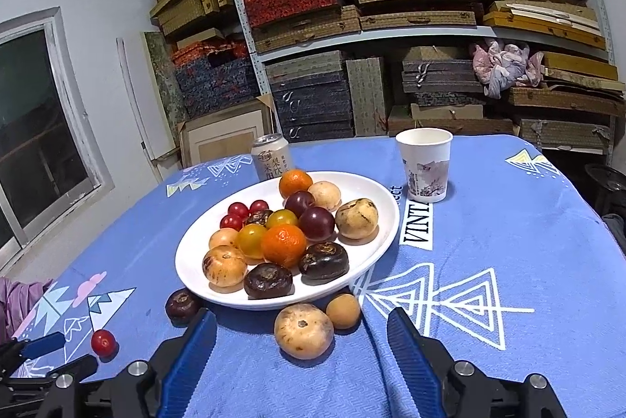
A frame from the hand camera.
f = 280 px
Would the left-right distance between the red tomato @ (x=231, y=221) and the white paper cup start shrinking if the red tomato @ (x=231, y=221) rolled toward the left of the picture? No
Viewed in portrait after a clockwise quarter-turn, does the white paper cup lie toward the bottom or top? Bottom
